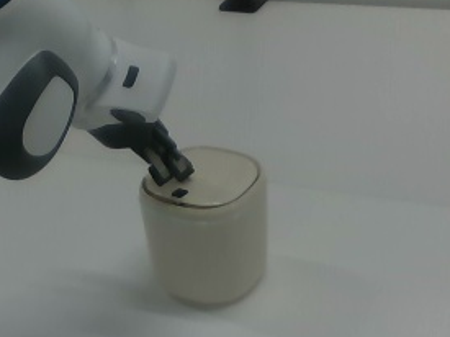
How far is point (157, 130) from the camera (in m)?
1.00
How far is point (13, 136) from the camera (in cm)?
81.6
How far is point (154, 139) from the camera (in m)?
0.99
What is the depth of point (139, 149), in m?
0.98
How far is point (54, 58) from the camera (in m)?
0.84
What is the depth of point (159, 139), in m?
1.01
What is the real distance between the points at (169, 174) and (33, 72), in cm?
22.3
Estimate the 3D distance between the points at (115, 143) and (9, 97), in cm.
18.4
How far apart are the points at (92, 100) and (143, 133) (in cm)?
8.8
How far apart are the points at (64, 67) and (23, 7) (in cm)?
6.7
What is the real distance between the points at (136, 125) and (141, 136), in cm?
1.7
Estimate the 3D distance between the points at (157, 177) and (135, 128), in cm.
6.1
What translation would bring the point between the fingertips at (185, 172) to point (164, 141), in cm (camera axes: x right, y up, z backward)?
-2.9, 2.9, 7.8
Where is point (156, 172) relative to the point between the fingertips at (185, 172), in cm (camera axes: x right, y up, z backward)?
-3.8, -0.3, 8.9
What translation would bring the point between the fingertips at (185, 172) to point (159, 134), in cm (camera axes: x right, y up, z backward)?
-3.4, 3.5, 9.0
